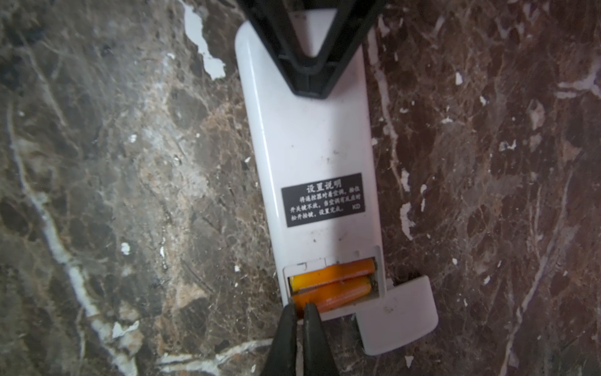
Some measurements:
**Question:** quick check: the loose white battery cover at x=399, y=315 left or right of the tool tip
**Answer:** right

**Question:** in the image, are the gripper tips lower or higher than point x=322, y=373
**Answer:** higher

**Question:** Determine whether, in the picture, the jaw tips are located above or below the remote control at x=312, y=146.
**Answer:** below

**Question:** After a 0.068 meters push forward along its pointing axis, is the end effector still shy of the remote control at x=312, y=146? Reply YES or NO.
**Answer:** NO

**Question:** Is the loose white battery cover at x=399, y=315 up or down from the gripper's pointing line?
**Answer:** down

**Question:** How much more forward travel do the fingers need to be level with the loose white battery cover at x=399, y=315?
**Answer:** 1.9 centimeters

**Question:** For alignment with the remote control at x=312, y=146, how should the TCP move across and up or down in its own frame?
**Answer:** 0.7 centimeters to the right, then 6.4 centimeters up

